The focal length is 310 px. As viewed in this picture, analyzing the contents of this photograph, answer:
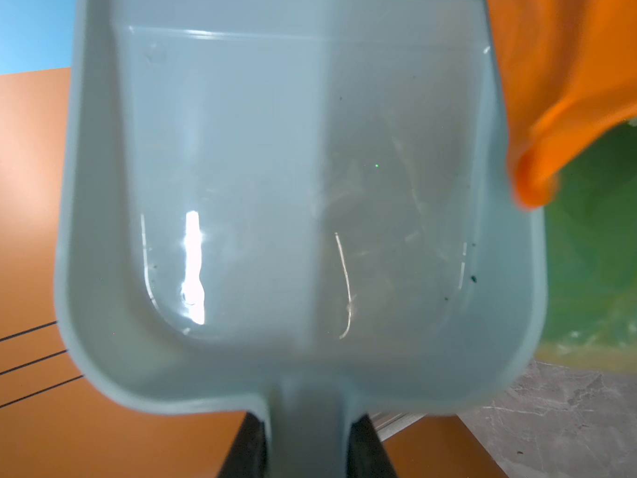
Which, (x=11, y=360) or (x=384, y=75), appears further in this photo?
(x=11, y=360)

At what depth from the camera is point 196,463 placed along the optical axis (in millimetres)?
483

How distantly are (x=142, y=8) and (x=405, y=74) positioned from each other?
81 mm

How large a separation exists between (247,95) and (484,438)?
0.65m

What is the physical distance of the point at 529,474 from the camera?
48.1cm

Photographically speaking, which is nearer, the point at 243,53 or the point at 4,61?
the point at 243,53

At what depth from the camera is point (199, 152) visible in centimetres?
9.5

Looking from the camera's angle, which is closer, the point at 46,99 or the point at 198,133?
the point at 198,133

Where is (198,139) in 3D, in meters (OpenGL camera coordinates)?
(-0.037, 0.029, -0.094)

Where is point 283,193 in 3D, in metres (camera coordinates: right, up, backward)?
(-0.011, 0.014, -0.098)

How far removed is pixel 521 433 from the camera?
47.2cm

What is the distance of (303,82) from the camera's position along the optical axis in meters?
0.09

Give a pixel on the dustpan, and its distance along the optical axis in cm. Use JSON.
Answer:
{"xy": [296, 182], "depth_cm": 9.8}

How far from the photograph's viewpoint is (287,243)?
10.0 cm

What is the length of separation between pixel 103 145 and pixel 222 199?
0.04 m

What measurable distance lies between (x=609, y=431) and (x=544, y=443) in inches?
4.11

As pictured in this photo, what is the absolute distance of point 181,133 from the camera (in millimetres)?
94

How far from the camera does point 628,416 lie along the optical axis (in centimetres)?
33.6
